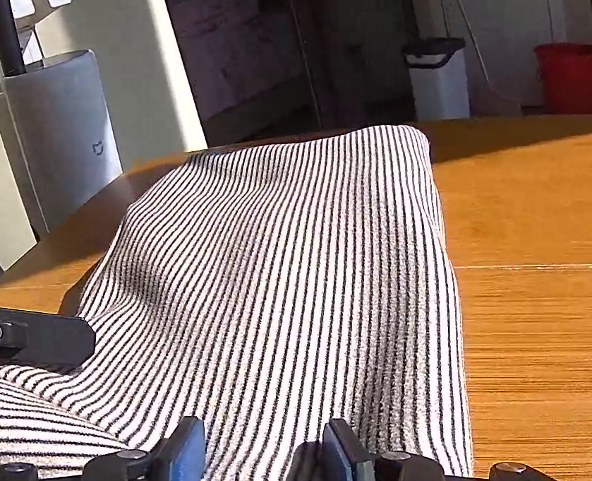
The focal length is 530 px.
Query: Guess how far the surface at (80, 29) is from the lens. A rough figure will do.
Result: 80 centimeters
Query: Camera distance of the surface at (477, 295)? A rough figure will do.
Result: 24 centimeters
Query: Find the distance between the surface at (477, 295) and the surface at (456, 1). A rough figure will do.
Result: 228 centimeters
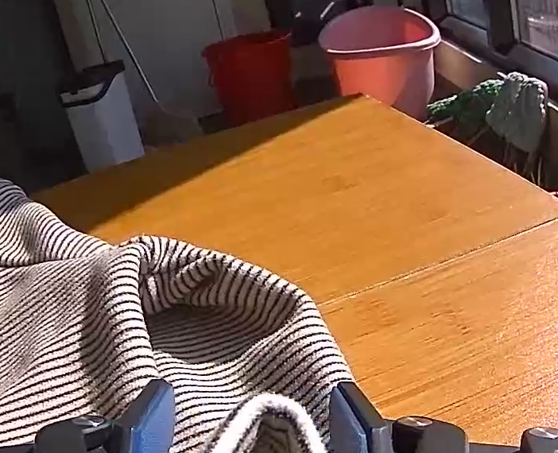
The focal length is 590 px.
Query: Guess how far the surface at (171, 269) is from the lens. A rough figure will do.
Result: 22 centimeters
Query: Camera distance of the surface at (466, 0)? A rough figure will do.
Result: 205 centimeters
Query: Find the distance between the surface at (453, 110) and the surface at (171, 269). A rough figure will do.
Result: 155 centimeters
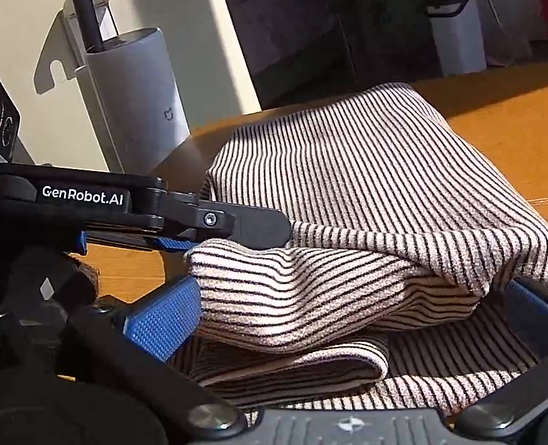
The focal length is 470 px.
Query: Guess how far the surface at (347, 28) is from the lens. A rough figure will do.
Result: 170 centimeters
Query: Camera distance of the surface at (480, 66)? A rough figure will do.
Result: 192 centimeters
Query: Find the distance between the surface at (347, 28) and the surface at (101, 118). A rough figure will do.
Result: 135 centimeters
